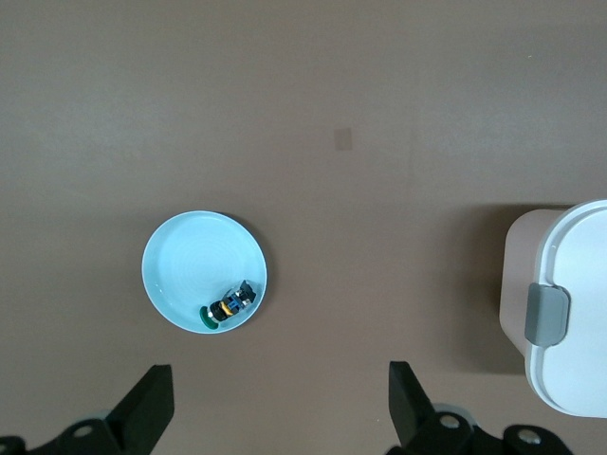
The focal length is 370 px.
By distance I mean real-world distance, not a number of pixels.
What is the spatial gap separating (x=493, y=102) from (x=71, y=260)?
25.72 inches

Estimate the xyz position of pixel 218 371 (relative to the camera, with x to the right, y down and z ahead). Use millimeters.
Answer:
(-139, 220, 577)

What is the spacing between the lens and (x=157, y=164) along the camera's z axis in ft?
1.74

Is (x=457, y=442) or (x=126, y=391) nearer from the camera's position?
(x=457, y=442)

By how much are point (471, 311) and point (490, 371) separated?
0.330ft

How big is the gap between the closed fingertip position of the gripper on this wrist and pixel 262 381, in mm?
450

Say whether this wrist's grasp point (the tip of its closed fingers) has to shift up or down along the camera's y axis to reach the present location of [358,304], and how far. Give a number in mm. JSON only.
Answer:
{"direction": "down", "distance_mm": 46}

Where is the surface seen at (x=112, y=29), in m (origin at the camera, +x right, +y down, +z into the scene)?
(-0.267, -0.278, 0.502)

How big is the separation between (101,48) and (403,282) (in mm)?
541

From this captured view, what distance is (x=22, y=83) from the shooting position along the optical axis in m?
0.52

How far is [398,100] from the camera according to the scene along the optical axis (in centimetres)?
49.5

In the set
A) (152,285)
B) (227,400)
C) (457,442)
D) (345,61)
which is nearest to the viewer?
(457,442)

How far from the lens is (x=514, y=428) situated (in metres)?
0.10

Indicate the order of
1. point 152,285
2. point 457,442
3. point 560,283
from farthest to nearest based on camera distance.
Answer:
point 152,285
point 560,283
point 457,442

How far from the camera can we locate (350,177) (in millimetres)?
516

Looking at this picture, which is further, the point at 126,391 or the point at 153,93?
the point at 126,391

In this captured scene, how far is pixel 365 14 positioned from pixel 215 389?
589 mm

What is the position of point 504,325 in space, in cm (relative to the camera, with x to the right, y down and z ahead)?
(27.6, 13.1, 50.9)

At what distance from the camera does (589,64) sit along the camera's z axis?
0.47m

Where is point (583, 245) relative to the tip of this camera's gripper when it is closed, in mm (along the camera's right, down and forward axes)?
(287, -49, 199)

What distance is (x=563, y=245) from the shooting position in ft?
1.20

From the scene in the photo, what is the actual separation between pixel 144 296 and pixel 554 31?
678mm

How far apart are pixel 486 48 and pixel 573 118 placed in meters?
0.15

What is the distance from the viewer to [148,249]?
53.2 cm

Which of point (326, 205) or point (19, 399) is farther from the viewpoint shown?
point (19, 399)

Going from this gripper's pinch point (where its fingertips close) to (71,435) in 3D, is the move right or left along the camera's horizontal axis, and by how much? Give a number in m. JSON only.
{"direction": "left", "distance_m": 0.055}

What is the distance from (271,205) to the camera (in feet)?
1.74
